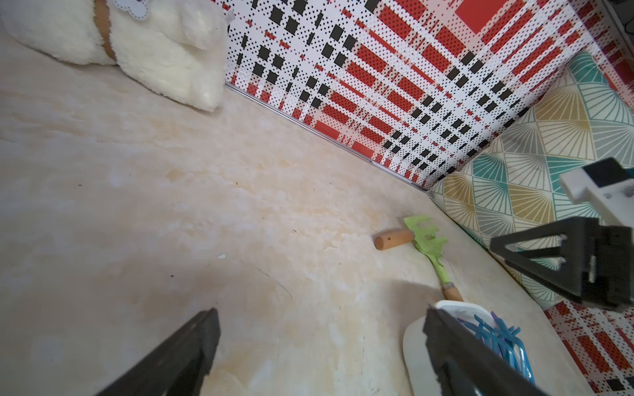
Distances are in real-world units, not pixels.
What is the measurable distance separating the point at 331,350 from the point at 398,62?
49.9cm

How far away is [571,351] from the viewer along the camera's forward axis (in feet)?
1.83

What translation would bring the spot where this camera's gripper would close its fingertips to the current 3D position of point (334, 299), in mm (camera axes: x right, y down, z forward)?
(17, 71, 181)

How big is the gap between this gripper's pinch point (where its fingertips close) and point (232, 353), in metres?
0.15

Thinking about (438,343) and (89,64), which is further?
(89,64)

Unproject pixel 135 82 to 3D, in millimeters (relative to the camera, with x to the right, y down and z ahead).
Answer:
(-261, -150, 313)

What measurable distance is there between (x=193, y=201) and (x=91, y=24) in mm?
217

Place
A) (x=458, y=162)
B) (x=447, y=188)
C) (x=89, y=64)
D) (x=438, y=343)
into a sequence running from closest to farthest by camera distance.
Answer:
(x=438, y=343) < (x=89, y=64) < (x=447, y=188) < (x=458, y=162)

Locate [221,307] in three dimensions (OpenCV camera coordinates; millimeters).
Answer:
(-93, 98, 209)

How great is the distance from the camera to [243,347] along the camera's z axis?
0.20m

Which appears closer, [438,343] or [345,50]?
[438,343]

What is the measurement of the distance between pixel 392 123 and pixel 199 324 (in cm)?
57.7

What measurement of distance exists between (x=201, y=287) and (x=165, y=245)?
0.05 meters

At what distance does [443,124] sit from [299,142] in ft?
1.26

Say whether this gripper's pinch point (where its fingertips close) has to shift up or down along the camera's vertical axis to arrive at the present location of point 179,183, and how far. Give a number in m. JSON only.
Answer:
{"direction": "up", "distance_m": 0.064}

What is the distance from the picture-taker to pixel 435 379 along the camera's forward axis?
231mm

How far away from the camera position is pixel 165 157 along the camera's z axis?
0.27m

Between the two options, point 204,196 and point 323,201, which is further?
point 323,201

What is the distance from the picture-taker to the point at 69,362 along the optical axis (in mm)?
146

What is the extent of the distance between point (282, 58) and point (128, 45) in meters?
0.26

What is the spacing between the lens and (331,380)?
0.22 m

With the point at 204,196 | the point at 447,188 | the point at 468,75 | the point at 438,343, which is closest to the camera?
the point at 438,343

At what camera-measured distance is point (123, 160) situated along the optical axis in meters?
0.24

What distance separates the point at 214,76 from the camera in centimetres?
32.7

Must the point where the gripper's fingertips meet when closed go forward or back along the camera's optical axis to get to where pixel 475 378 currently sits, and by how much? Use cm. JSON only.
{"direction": "back", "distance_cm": 2.8}

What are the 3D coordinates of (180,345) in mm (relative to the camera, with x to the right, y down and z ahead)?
(-47, 47, 75)

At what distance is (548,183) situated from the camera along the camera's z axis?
0.47m
